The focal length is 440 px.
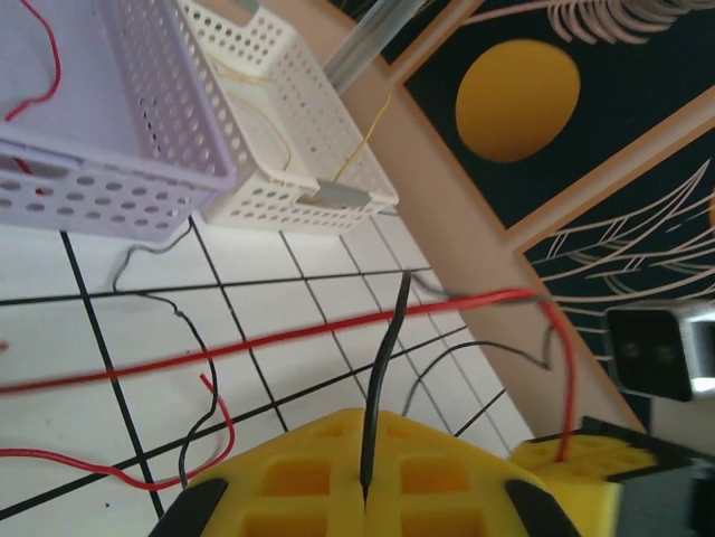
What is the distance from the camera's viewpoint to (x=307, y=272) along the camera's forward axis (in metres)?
0.435

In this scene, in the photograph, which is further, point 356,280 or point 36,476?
point 356,280

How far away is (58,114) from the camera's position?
31.8cm

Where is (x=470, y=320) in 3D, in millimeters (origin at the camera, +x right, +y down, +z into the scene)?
(182, 78, 697)

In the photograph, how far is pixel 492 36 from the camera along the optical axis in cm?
66.8

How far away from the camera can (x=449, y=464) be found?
0.071 m

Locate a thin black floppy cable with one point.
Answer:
(382, 369)

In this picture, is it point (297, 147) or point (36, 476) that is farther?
point (297, 147)

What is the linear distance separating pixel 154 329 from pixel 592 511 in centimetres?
25.1

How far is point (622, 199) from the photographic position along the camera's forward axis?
0.586 meters

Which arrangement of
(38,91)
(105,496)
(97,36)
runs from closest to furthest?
1. (105,496)
2. (38,91)
3. (97,36)

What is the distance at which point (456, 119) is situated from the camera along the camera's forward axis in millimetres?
704

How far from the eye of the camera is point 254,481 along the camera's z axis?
6.4 centimetres

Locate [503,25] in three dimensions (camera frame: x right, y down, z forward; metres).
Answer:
(0.222, -0.369, 0.658)

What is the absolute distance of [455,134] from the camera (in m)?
0.706

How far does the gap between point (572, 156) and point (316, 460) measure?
2.156ft

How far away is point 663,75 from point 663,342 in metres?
0.527

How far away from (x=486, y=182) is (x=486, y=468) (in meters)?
0.663
